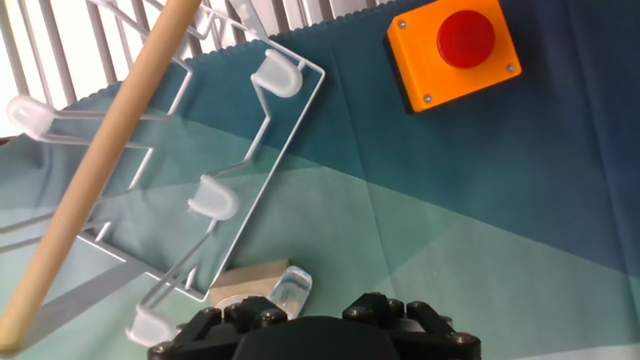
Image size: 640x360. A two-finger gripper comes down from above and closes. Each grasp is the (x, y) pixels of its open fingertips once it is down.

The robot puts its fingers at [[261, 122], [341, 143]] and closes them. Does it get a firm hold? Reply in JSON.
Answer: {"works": false, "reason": "slips"}

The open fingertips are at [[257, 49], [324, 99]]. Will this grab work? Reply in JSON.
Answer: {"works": true}

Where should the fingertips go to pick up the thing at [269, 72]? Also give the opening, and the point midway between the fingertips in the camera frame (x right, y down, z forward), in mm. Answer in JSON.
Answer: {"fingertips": [[248, 106], [315, 65]], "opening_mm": 47, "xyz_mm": [-25, -54, 273]}

